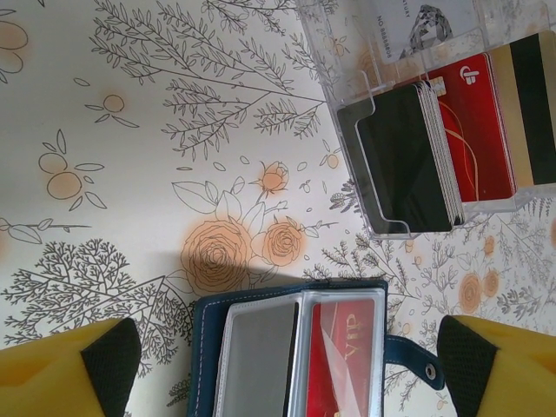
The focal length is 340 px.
To set a sponge in the opposite half of the image from the red card @ [467, 103], should the robot put it in the left or right half? Answer: Left.
To place a caption next to the red card @ [467, 103] inside the gap between the red card @ [467, 103] and the gripper, should it sit to the left or right of the red card @ [467, 103]? Answer: Left.
